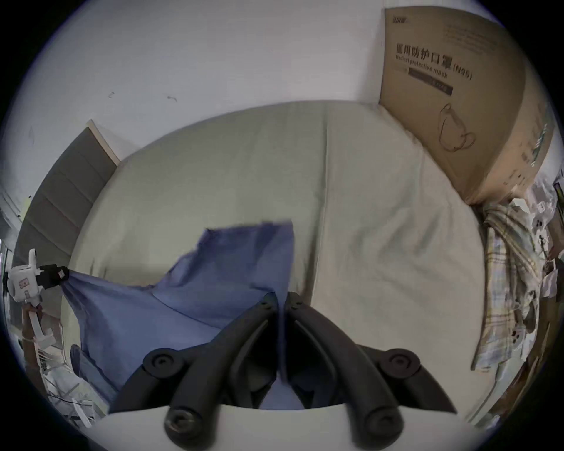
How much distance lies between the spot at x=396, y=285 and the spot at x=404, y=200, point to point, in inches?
~6.6 in
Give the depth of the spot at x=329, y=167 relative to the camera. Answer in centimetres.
Approximately 32.3 cm.
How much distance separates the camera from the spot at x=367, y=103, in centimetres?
About 53.5 cm.
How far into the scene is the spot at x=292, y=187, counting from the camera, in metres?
I'd estimate 0.304 m.
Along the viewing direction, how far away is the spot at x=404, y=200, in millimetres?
About 261 mm from the camera.
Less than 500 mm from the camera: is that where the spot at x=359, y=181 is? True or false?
true
